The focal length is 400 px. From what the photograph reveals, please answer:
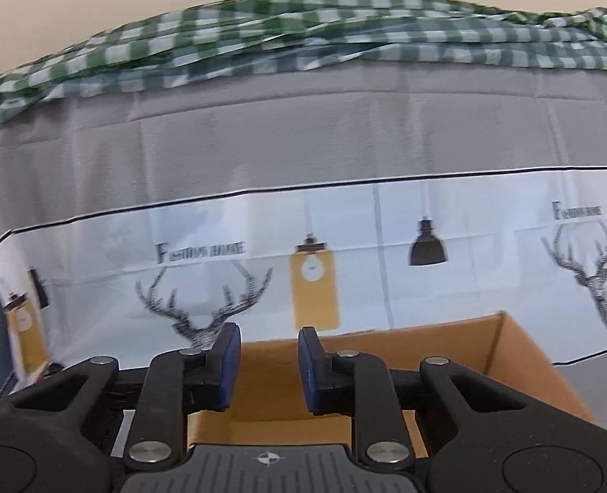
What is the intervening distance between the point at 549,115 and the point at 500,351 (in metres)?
0.448

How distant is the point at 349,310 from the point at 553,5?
0.817 m

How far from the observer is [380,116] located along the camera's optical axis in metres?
0.541

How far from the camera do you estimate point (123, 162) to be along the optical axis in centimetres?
51.7

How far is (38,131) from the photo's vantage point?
1.604 ft

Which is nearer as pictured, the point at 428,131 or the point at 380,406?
the point at 380,406

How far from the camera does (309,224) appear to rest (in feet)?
1.812

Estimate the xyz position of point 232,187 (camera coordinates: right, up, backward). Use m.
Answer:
(-0.096, 0.081, -0.542)

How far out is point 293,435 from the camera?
363mm

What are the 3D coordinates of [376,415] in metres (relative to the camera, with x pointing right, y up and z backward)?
(0.014, -0.032, -0.071)

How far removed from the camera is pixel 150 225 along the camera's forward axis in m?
0.534

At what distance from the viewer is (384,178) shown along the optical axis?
0.552 meters

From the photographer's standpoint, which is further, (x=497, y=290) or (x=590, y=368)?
(x=497, y=290)

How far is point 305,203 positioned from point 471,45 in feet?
1.200

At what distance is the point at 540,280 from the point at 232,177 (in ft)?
1.594

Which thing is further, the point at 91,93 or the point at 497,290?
the point at 497,290

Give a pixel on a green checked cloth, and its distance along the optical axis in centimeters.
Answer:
[328, 25], 50.8 centimeters

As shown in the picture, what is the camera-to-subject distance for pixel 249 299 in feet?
1.775
